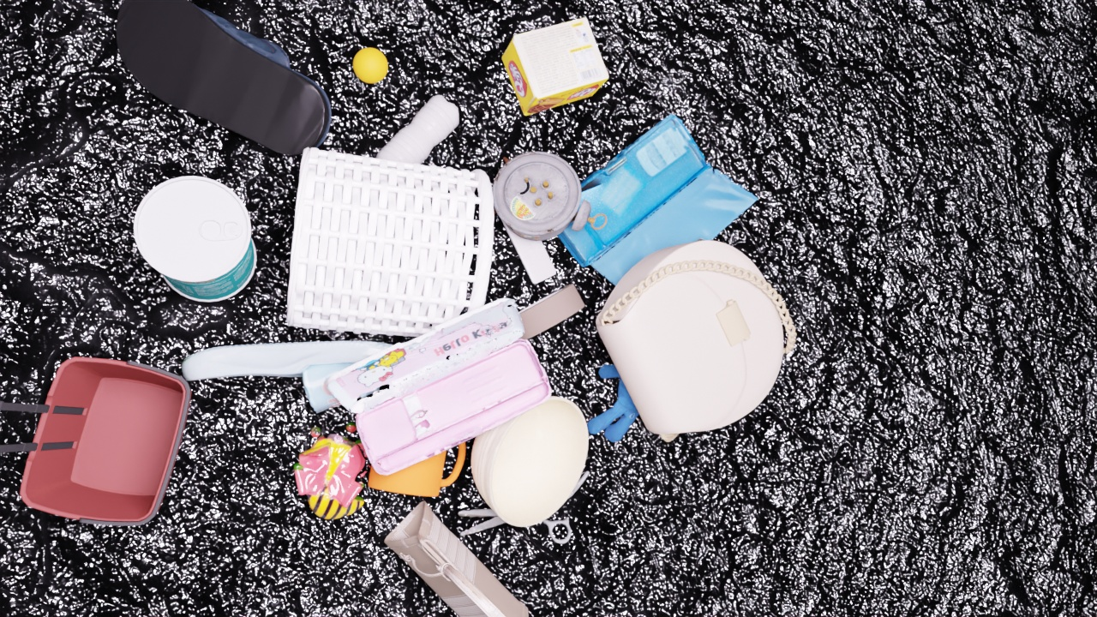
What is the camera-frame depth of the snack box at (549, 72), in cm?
98.4
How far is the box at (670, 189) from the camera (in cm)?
100.6
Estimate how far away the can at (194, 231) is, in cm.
79.3
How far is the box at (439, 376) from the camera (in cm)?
78.8
